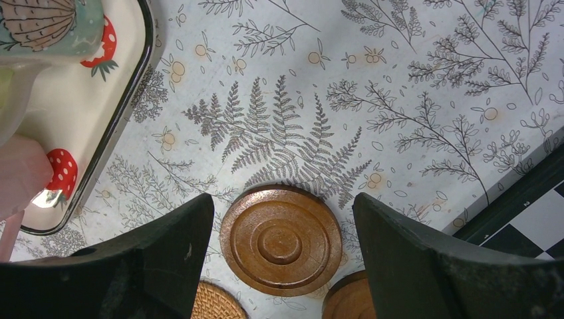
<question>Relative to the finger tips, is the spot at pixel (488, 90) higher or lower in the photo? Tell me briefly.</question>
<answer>In the photo, the spot at pixel (488, 90) appears higher than the finger tips.</answer>
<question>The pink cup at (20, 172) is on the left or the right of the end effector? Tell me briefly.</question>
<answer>Should be left.</answer>
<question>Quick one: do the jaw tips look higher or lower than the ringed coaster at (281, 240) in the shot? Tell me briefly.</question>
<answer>The jaw tips are higher in the shot.</answer>
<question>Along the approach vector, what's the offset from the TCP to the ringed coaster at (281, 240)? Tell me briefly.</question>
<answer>Still 3 centimetres.</answer>
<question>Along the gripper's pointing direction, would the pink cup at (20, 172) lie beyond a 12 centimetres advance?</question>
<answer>no</answer>
